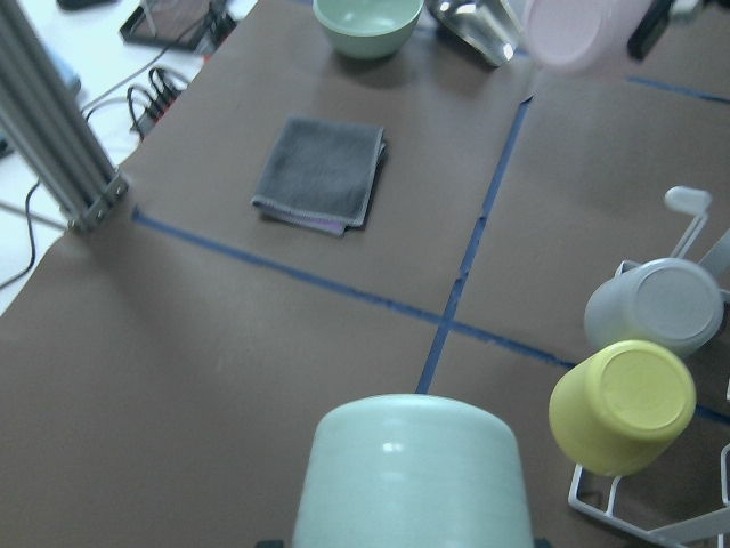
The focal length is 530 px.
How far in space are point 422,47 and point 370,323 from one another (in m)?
0.409

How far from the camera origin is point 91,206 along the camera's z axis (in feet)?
1.792

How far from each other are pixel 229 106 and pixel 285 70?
92 millimetres

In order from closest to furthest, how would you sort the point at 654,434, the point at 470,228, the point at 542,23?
the point at 654,434
the point at 542,23
the point at 470,228

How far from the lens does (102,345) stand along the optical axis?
19.24 inches

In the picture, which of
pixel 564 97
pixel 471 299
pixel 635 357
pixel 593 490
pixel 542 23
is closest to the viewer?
pixel 635 357

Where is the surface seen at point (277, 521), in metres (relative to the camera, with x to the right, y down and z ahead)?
(-0.067, 0.187, 0.406)

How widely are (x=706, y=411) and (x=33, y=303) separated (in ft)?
2.024

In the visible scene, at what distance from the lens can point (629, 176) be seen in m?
0.576

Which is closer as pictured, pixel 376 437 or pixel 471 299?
pixel 376 437

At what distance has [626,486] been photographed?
0.410 meters

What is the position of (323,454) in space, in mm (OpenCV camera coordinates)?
(-11, 47, 140)

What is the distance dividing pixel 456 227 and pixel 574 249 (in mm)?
118

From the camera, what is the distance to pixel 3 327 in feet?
1.646

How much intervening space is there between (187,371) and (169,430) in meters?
0.053

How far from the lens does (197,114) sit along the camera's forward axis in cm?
64.5

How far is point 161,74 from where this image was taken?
72.5cm

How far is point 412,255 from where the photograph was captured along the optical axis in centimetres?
53.1

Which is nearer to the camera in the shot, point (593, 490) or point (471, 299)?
point (593, 490)

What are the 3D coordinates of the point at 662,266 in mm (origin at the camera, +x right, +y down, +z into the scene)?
(186, -7, 332)

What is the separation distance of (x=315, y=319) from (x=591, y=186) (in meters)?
0.328

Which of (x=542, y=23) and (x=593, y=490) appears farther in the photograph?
(x=593, y=490)

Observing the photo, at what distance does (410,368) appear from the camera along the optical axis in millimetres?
468
